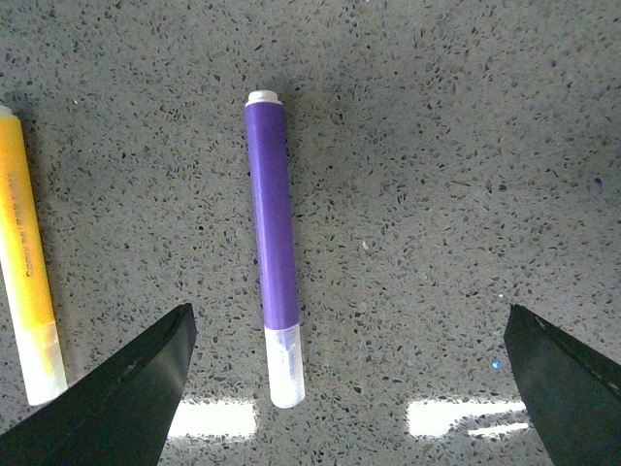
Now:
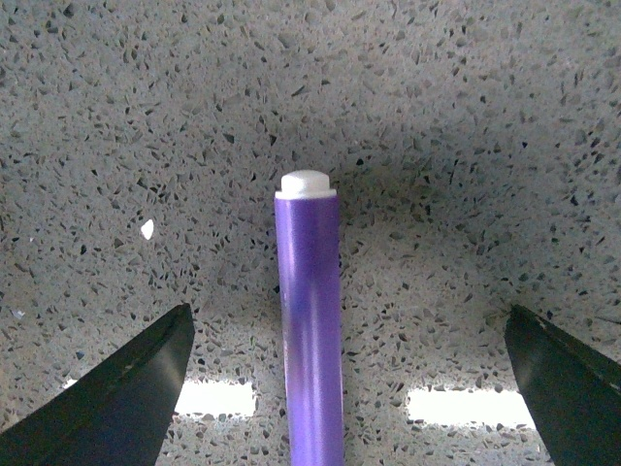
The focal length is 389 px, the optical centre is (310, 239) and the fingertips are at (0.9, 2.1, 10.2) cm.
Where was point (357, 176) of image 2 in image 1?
[296, 97]
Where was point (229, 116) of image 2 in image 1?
[217, 64]
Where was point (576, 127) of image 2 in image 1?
[425, 61]
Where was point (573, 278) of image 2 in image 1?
[435, 156]
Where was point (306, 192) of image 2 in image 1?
[263, 98]
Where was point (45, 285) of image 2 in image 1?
[97, 181]
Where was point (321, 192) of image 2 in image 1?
[272, 100]
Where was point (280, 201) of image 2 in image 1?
[248, 107]
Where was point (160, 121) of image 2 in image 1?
[174, 69]
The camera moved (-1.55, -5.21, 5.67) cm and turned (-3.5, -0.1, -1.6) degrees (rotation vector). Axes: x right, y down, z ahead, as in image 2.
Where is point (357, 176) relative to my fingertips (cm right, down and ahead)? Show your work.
In image 1: (296, 97)
Lens distortion: small
Without the rotation = (296, 97) rotated by (3.5, 0.1, 1.6) degrees = (301, 69)
Parallax in y = 69 − 176 = -107 px
Pixels from centre = 69 − 239 = -170 px
Depth = (focal length × move down − pixels from centre × move ahead) ÷ parallax = (389 × (-5.21) − (-170) × 5.67) ÷ (-107) = (-2026.69 − (-963.9)) ÷ (-107) = -1062.79 ÷ (-107) = 9.9 cm
Right of the camera = (x − centre x) × depth ÷ focal length = (357 − 310) × 9.9 ÷ 389 = 1.2 cm
Down from the camera = (y − centre y) × depth ÷ focal length = (176 − 239) × 9.9 ÷ 389 = -1.6 cm
Offset = (right, down, depth) − fingertips = (1.2, -1.6, 9.9) − (0.9, 2.1, 10.2) = (0.3, -3.7, -0.3) cm
Would closing now pinch that exact spot? no
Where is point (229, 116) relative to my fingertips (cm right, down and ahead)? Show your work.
In image 1: (217, 64)
Lens distortion: small
Without the rotation = (217, 64) rotated by (3.5, 0.1, 1.6) degrees = (220, 32)
Parallax in y = 32 − 116 = -84 px
Pixels from centre = 32 − 239 = -207 px
Depth = (focal length × move down − pixels from centre × move ahead) ÷ parallax = (389 × (-5.21) − (-207) × 5.67) ÷ (-84) = (-2026.69 − (-1173.69)) ÷ (-84) = -853 ÷ (-84) = 10.2 cm
Right of the camera = (x − centre x) × depth ÷ focal length = (229 − 310) × 10.2 ÷ 389 = -2.1 cm
Down from the camera = (y − centre y) × depth ÷ focal length = (116 − 239) × 10.2 ÷ 389 = -3.2 cm
Offset = (right, down, depth) − fingertips = (-2.1, -3.2, 10.2) − (0.9, 2.1, 10.2) = (-3.0, -5.3, 0.0) cm
Would closing now pinch that exact spot? no
